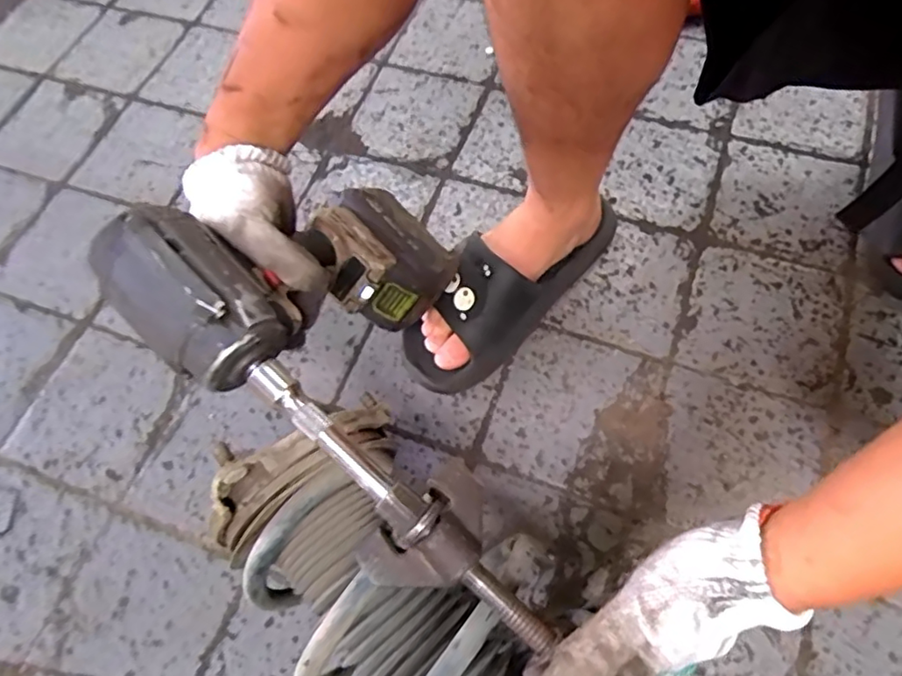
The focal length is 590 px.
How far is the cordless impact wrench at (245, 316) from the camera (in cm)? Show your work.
Edge pixels: (103, 293), (457, 265)
Real size parallel to the image plane ≈ 26.6 cm
Apparent size = √((457 - 103)² + (293 - 265)²) = 355 px
Depth = focal length × real size / apparent size = 590 × 26.6 / 355 = 44.2 cm
